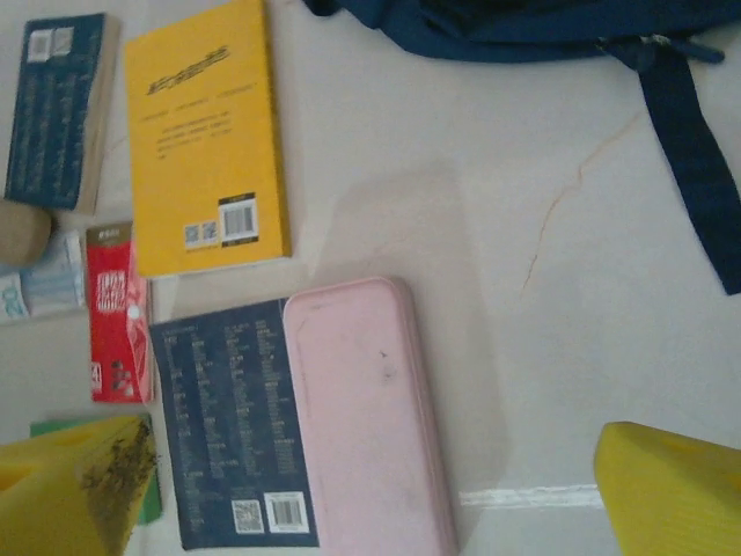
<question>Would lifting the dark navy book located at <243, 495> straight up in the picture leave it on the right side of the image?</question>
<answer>no</answer>
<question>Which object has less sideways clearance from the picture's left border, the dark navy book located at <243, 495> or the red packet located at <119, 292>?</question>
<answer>the red packet</answer>
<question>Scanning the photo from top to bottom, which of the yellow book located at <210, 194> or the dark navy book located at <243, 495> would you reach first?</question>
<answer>the yellow book</answer>
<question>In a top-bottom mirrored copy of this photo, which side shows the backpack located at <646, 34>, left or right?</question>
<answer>right</answer>
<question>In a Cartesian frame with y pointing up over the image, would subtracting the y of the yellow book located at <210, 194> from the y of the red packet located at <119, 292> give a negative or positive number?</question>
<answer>negative</answer>
